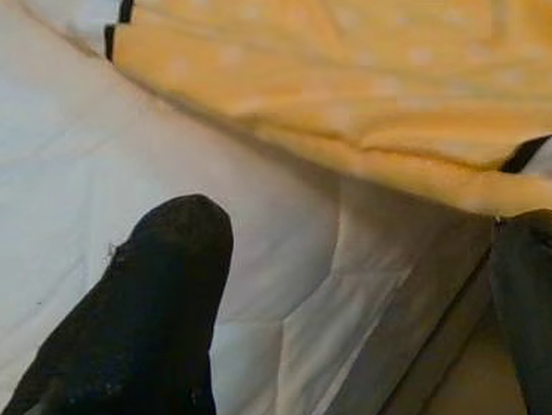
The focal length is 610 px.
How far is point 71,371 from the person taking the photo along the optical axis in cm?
6.4

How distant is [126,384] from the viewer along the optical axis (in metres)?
0.06

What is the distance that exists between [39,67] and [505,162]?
0.24 meters

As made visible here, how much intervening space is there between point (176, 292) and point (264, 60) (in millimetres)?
209

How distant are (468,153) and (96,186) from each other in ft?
0.56

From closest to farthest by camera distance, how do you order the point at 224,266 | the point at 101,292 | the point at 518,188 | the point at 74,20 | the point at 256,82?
the point at 101,292
the point at 224,266
the point at 518,188
the point at 256,82
the point at 74,20

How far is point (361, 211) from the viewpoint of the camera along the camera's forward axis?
0.960ft

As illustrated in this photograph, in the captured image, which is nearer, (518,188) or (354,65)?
(518,188)

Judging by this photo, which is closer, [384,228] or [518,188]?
[518,188]

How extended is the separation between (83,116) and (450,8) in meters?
0.19

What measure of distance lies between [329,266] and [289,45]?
0.349 feet

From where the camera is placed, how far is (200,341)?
0.09 m

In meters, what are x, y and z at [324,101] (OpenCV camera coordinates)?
(0.019, -0.041, 0.235)

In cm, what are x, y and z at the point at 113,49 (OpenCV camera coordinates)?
(-7.8, -7.6, 29.1)

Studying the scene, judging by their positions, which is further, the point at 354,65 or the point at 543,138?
the point at 354,65

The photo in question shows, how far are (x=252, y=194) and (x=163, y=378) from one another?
0.21m

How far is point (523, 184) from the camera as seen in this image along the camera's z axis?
17.8cm

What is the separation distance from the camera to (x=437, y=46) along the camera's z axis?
0.936 ft

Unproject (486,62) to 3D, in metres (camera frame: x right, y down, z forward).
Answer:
(0.099, -0.068, 0.279)

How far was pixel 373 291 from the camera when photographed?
1.004ft

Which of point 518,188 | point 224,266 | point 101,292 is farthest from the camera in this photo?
point 518,188

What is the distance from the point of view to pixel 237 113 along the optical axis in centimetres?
25.4

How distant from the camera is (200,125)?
11.39 inches
